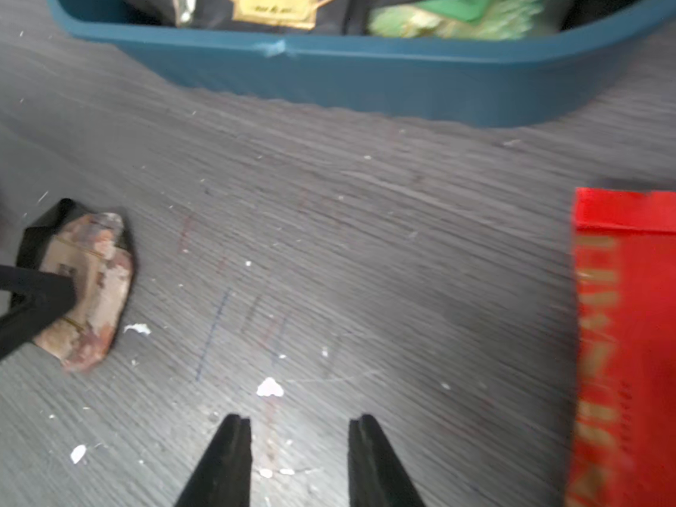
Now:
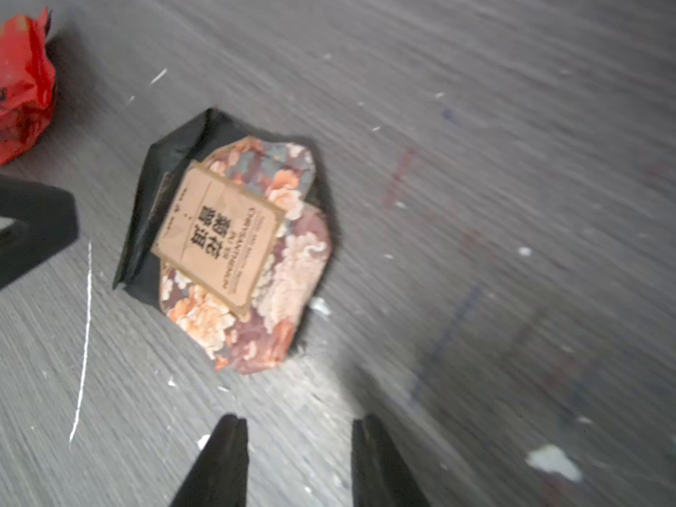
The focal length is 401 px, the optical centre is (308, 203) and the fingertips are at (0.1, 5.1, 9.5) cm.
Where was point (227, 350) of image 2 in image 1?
[72, 355]
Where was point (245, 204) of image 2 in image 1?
[82, 256]
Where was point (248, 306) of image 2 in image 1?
[85, 322]
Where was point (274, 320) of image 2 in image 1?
[99, 326]
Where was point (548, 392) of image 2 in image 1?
[265, 346]
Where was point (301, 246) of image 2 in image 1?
[114, 275]
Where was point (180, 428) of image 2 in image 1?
[58, 448]
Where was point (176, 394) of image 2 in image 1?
[55, 424]
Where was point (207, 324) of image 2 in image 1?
[60, 341]
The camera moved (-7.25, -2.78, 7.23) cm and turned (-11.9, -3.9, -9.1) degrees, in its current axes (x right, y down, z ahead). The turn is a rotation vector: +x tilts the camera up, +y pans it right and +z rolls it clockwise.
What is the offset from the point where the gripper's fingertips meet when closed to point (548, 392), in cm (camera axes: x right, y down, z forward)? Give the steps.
In image 1: (265, 346)
Lens distortion: small
Corrected for the turn = (265, 346) rotated by (11.9, 3.9, 9.1) degrees = (279, 251)
Parallax in x = 279 − 548 = -269 px
Pixels from centre = 279 − 308 = -29 px
Depth = (focal length × move right − pixels from centre × move ahead) / parallax = (401 × (-7.25) − (-29) × 7.23) / (-269) = (-2907.25 − (-209.67)) / (-269) = -2697.58 / (-269) = 10.0 cm
Right of the camera ≈ 6.0 cm
Down from the camera ≈ 4.4 cm
From the fingertips = (right, down, depth) − fingertips = (6.0, 4.4, 10.0) − (0.1, 5.1, 9.5) = (5.9, -0.7, 0.5) cm
Between the fingers? no
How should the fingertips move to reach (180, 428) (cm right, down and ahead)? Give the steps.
In image 1: (58, 448)
Lens distortion: small
Corrected for the turn = (58, 448) rotated by (11.9, 3.9, 9.1) degrees = (89, 305)
Parallax in y = 305 − 428 = -123 px
Pixels from centre = 305 − 203 = 102 px
Depth = (focal length × move down − pixels from centre × move ahead) / parallax = (401 × (-2.78) − 102 × 7.23) / (-123) = (-1114.78 − 737.46) / (-123) = -1852.24 / (-123) = 15.1 cm
Right of the camera ≈ -4.8 cm
Down from the camera ≈ 7.9 cm
From the fingertips = (right, down, depth) − fingertips = (-4.8, 7.9, 15.1) − (0.1, 5.1, 9.5) = (-4.9, 2.8, 5.6) cm
Between the fingers? no
